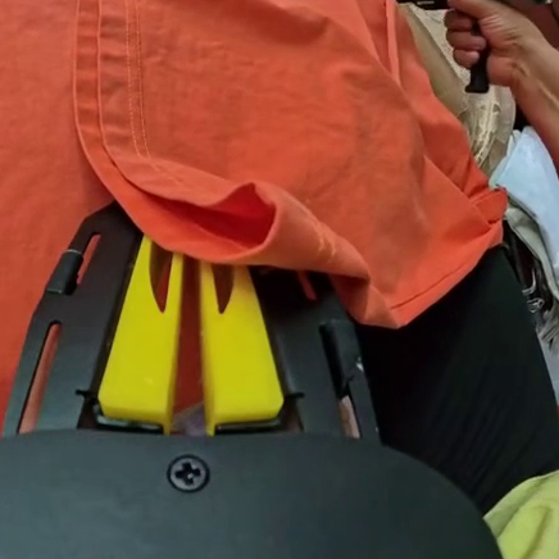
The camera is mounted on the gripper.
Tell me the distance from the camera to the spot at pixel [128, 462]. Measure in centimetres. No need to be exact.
5 cm.
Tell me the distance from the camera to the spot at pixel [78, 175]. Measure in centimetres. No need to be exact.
14 cm.
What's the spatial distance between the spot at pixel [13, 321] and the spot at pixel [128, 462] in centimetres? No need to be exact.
10 cm.
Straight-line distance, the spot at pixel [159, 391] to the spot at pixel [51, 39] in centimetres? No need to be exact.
18 cm.
